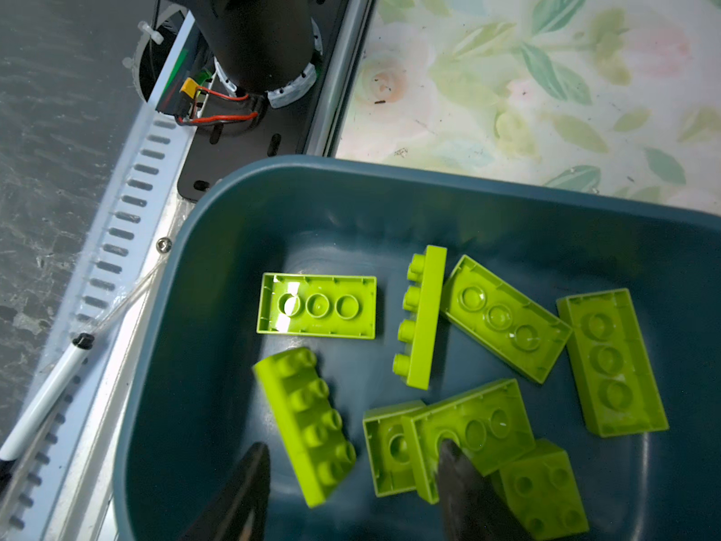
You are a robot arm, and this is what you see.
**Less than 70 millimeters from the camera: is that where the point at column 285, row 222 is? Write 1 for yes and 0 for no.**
0

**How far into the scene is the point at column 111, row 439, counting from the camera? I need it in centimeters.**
16.7 centimeters

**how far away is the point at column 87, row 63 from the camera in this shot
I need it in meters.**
0.224 meters

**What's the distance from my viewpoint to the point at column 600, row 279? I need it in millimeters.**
165 millimeters

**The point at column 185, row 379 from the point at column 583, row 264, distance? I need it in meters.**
0.198 meters

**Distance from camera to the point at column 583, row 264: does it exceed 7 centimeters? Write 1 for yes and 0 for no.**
1

